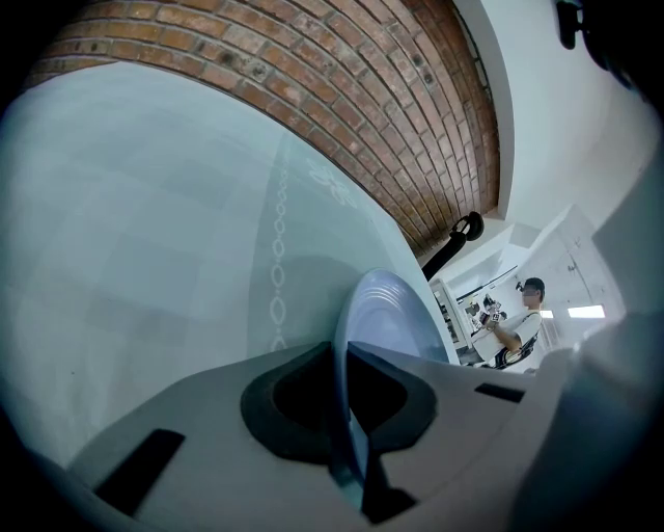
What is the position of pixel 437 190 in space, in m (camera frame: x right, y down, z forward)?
(0.537, -0.384, 0.669)

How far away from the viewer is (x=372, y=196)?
2.129ft

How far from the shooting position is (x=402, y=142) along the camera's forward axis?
1.510 ft

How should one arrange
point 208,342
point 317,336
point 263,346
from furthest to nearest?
1. point 317,336
2. point 263,346
3. point 208,342

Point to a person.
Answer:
(518, 323)

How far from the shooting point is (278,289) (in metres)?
0.115

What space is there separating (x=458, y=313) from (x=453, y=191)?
92.0 centimetres

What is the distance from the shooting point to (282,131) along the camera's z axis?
311 millimetres

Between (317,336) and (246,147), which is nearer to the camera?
(317,336)

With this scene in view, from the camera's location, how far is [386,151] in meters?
0.484

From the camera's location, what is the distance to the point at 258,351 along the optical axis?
0.082 m

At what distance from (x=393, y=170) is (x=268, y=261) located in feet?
2.146

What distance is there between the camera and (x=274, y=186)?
176 mm

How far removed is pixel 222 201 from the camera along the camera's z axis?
11.3cm

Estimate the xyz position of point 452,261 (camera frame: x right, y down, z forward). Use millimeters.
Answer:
(900, -29, 1001)

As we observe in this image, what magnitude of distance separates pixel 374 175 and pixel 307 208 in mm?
496

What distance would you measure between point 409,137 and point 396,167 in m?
0.128

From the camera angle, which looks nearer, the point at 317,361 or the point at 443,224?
the point at 317,361
